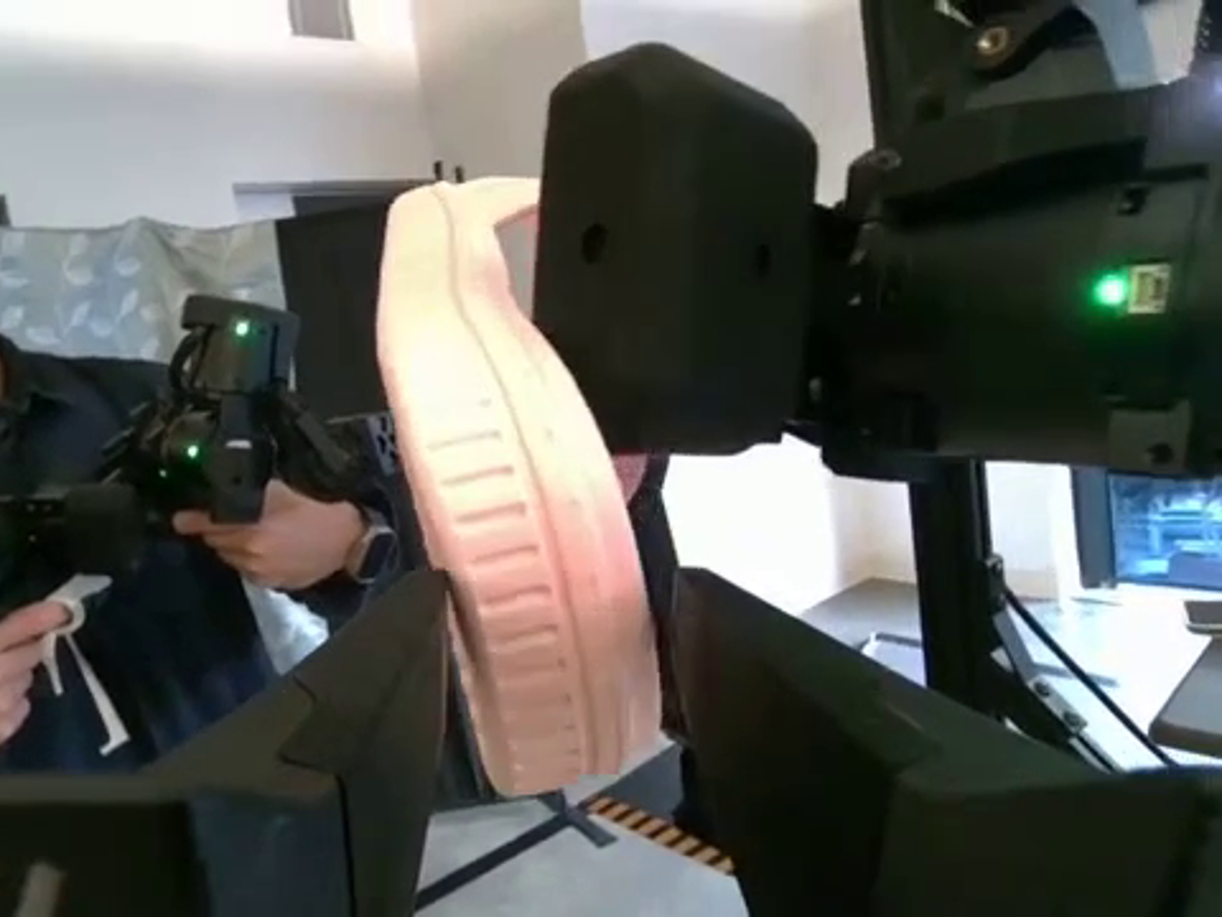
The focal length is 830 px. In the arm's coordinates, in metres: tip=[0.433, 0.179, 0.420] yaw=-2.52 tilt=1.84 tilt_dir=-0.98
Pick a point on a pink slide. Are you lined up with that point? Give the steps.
Pink slide: at (512, 480)
Going straight down, the gripper lands at: (572, 600)
Error right in the image ≈ -0.006 m
Error up in the image ≈ 0.004 m
Image right, in the arm's axes = (cos(yaw), sin(yaw)) = (cos(-2.52), sin(-2.52)) = (-0.813, -0.582)
Image up, in the arm's axes = (-sin(yaw), cos(yaw)) = (0.582, -0.813)
Move = error right × image right + error up × image up = -0.006 × (-0.813, -0.582) + 0.004 × (0.582, -0.813) = (0.007, 0.000) m
Goal = tip + move = (0.433, 0.179) + (0.007, 0.000) = (0.440, 0.179) m
Length of the move = √(0.007² + 0.000²) = 0.007 m
Lined up (within 0.02 m)? 0.007 < 0.02, so yes
